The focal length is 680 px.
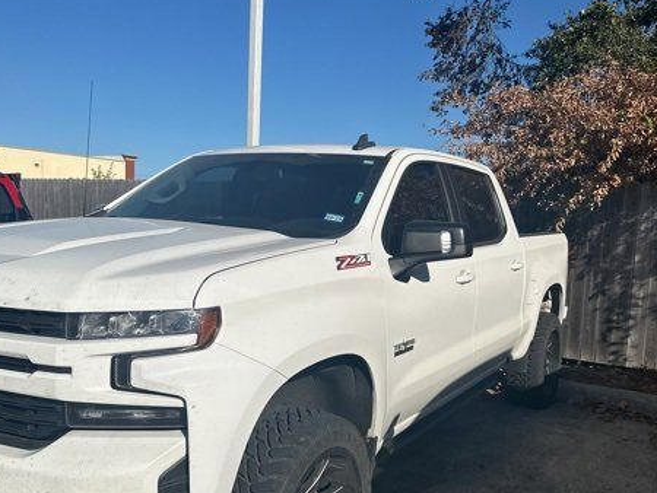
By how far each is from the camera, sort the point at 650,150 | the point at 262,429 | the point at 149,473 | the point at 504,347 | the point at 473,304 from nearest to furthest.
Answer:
the point at 149,473 < the point at 262,429 < the point at 473,304 < the point at 504,347 < the point at 650,150

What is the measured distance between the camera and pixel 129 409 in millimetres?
1957

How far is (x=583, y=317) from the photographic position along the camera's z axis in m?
7.02

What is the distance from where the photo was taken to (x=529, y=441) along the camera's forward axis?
4.98 metres

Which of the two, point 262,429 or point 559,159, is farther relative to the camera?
point 559,159

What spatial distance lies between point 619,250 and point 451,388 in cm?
373

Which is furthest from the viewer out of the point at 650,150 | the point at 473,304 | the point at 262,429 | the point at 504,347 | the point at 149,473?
the point at 650,150

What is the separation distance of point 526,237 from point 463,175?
108 cm

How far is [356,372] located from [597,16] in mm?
8937

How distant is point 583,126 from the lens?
6.50 metres

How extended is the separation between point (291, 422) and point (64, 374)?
0.79m

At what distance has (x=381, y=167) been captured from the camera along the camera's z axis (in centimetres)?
345

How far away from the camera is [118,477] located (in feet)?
6.11

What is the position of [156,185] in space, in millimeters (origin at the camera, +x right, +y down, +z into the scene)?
(-1002, -352, 3961)

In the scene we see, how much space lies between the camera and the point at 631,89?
6486 millimetres

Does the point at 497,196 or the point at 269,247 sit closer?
the point at 269,247

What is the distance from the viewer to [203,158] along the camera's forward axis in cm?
411

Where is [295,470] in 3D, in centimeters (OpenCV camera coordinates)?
(-11, 75, 224)

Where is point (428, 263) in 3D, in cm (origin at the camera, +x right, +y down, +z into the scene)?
(49, 8, 337)

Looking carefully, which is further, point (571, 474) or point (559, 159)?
point (559, 159)

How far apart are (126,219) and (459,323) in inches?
72.3

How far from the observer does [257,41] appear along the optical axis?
7.55m

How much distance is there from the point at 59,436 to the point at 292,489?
0.77 meters
